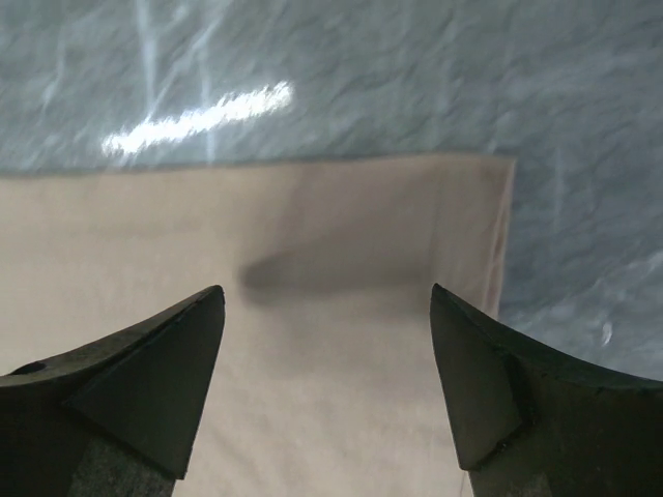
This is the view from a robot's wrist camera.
The distance from the fingertips to the tan cloth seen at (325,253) is 17 mm.
